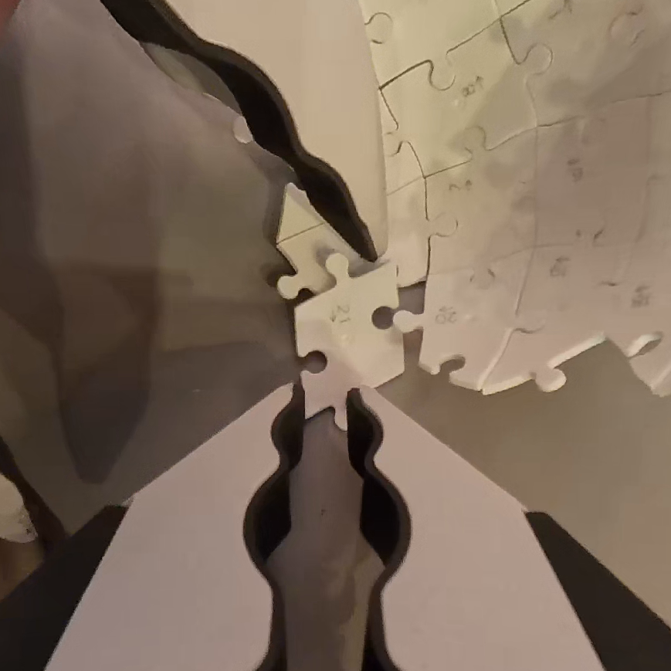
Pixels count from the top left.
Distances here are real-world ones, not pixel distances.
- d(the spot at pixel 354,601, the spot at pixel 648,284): 9.3 cm
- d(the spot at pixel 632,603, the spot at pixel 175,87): 16.4 cm
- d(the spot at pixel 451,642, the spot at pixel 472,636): 0.3 cm
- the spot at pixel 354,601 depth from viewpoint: 14.2 cm
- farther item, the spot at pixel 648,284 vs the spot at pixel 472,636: the spot at pixel 648,284
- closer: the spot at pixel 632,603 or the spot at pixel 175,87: the spot at pixel 632,603
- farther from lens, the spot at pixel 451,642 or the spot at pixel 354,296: the spot at pixel 354,296
